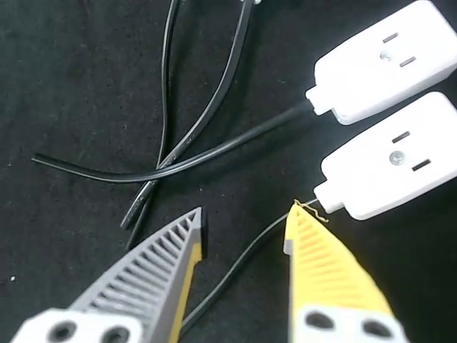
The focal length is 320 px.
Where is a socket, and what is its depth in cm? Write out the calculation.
Position in the image: (389, 168)
Endpoints: (371, 127), (413, 198)
Span in pixels = √((413 − 371)² + (198 − 127)²) = 82 px
Real span ≈ 3.0 cm
Depth = focal length × real span ÷ span in pixels = 320 × 3.0 ÷ 82 = 11.7 cm
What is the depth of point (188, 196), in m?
0.160
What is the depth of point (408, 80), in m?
0.125
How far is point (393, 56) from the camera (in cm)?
12.7
